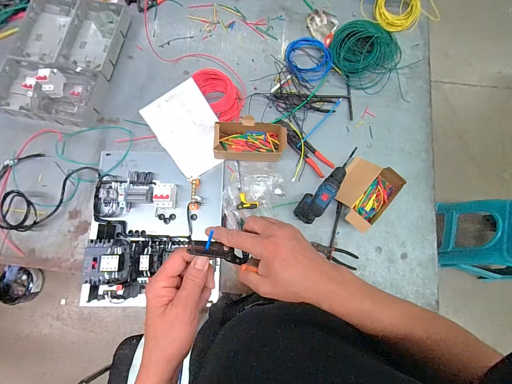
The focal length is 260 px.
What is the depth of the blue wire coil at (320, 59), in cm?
99.7
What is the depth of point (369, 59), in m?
0.911
